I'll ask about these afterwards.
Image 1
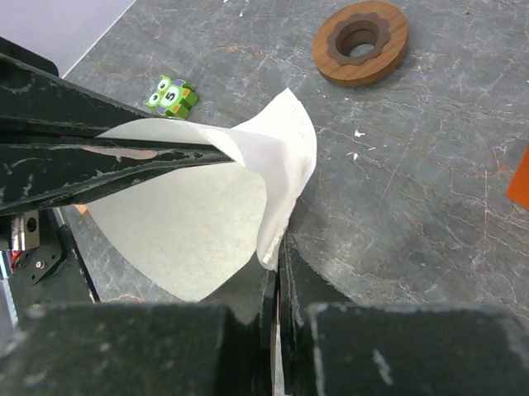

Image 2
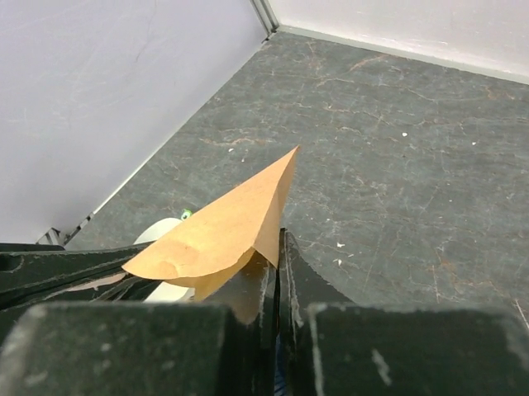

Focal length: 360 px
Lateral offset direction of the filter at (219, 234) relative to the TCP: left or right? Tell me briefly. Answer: The filter at (219, 234)? left.
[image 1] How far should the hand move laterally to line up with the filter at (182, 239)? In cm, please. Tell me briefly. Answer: 4.3 cm left or so.
